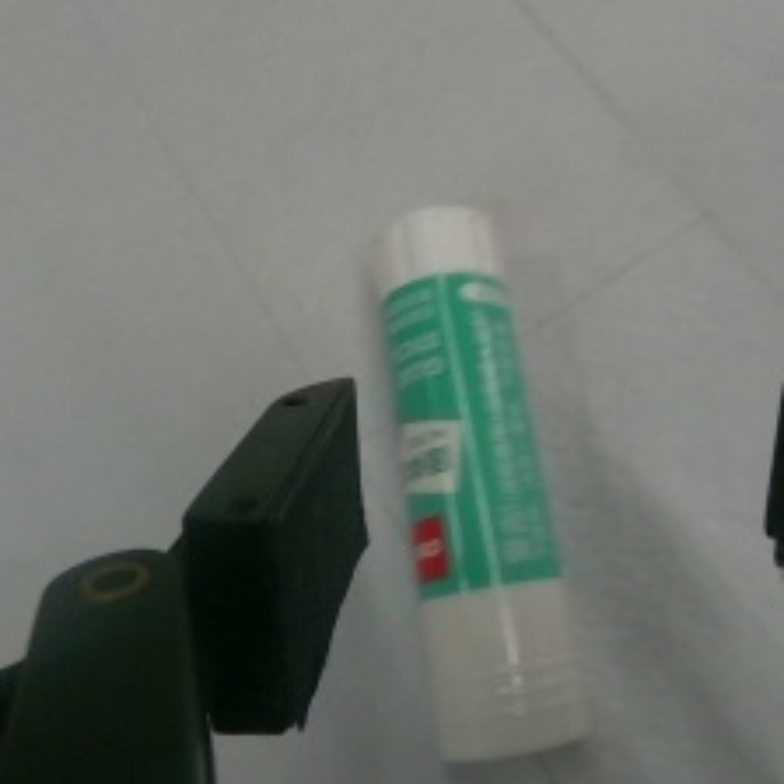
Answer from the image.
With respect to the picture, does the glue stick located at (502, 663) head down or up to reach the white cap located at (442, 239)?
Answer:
up
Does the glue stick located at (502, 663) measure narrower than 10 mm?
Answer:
No.
